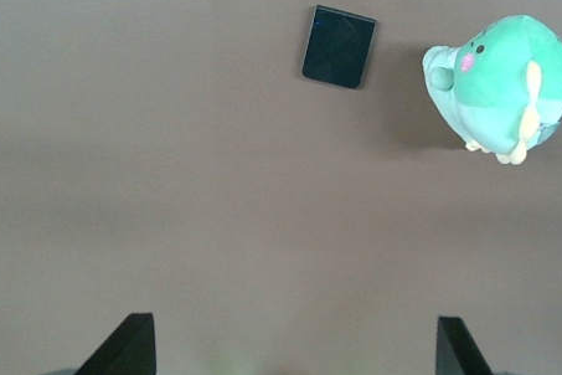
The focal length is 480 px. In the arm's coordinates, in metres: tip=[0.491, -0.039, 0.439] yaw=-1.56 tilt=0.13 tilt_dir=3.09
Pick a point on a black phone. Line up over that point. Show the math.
Black phone: at (341, 36)
Spot straight below the gripper: (322, 114)
Error right in the picture ~ 0.024 m
Error up in the picture ~ 0.093 m
Picture right, in the arm's axes = (cos(yaw), sin(yaw)) = (cos(-1.56), sin(-1.56)) = (0.011, -1.000)
Picture up, in the arm's axes = (-sin(yaw), cos(yaw)) = (1.000, 0.011)
Move = error right * picture right + error up * picture up = 0.024 * (0.011, -1.000) + 0.093 * (1.000, 0.011) = (0.093, -0.023) m
New position = tip + move = (0.491, -0.039) + (0.093, -0.023) = (0.584, -0.062) m
Length of the move = sqrt(0.093**2 + (-0.023)**2) = 0.096 m
Lined up before the move (within 0.02 m)? 0.096 >= 0.02, so no
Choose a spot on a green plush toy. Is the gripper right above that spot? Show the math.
Green plush toy: at (500, 88)
Spot straight below the gripper: (322, 114)
Error right in the picture ~ 0.158 m
Error up in the picture ~ 0.049 m
Picture right, in the arm's axes = (cos(yaw), sin(yaw)) = (cos(-1.56), sin(-1.56)) = (0.011, -1.000)
Picture up, in the arm's axes = (-sin(yaw), cos(yaw)) = (1.000, 0.011)
Move = error right * picture right + error up * picture up = 0.158 * (0.011, -1.000) + 0.049 * (1.000, 0.011) = (0.051, -0.157) m
New position = tip + move = (0.491, -0.039) + (0.051, -0.157) = (0.542, -0.196) m
Length of the move = sqrt(0.051**2 + (-0.157)**2) = 0.165 m
Lined up (within 0.02 m)? 0.165 >= 0.02, so no
